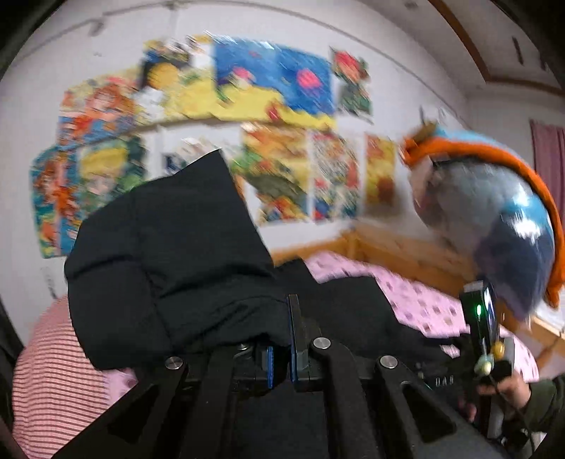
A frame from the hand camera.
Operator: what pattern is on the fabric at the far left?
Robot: It has thin reddish and pale stripes.
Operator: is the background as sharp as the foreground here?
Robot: No, the background looks softer and a bit smeared.
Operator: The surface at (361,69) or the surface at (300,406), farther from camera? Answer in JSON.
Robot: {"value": "surface at (361,69)"}
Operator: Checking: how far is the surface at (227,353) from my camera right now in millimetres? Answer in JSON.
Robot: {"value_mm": 73}
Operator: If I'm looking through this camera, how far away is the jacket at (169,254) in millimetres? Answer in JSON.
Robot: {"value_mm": 165}
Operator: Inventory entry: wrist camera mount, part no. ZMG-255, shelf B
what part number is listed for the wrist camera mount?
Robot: The part number is ZMG-255.
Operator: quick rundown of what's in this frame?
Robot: Dark fabric, apparently a garment, fills much of the foreground in a room with colorful pictures on a white wall. Behind it there's a wooden-framed bed with pink bedding, and striped fabric sits on the left. On the right, a hand is by a dark handheld device, below a bulky translucent shape with an orange edge.
